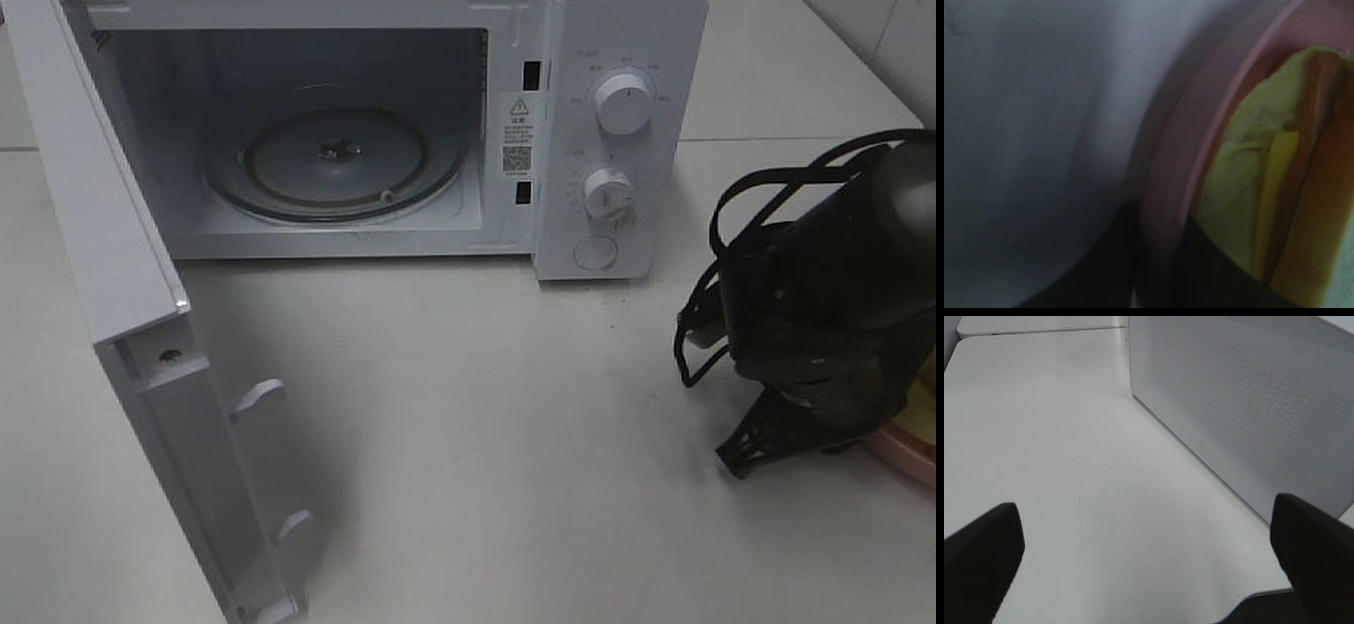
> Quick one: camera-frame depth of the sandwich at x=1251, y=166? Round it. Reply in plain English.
12 cm.
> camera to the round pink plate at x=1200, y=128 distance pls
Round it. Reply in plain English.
9 cm.
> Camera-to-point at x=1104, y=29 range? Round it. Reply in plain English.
Approximately 11 cm.
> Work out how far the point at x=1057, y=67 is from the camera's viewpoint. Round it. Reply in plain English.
It's roughly 10 cm from the lens.
